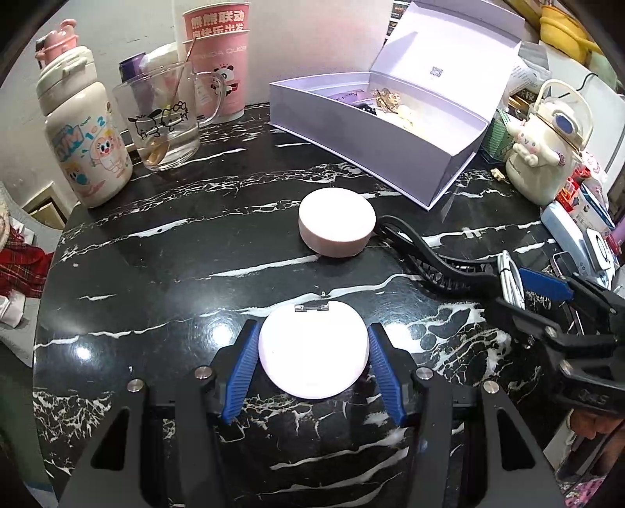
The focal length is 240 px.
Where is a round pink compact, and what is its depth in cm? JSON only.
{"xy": [337, 219], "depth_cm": 14.7}
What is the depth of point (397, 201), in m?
0.194
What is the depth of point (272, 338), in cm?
11.2
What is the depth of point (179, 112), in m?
0.168
